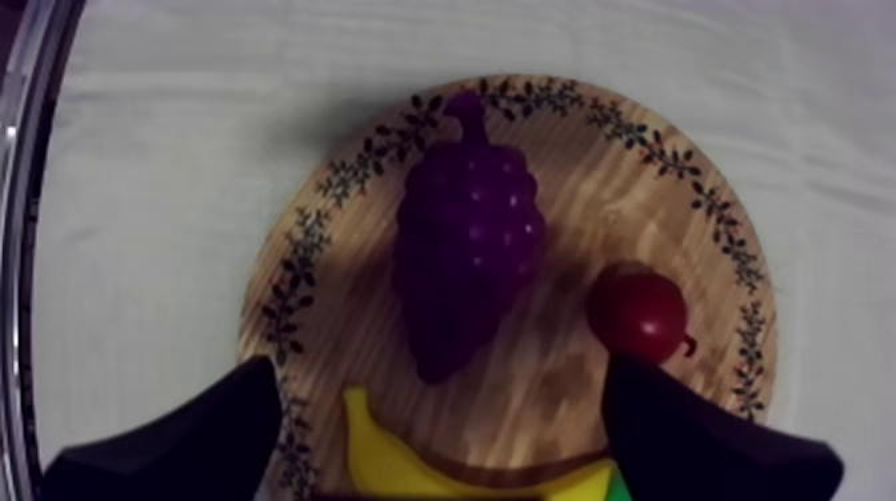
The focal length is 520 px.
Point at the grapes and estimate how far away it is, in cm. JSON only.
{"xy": [467, 245], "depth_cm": 22.4}
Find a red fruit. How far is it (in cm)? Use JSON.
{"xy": [642, 313], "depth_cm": 24.5}
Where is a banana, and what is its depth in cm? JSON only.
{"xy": [400, 468], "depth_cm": 23.5}
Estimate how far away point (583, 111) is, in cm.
27.9
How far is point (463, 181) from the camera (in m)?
0.225
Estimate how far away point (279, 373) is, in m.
0.244
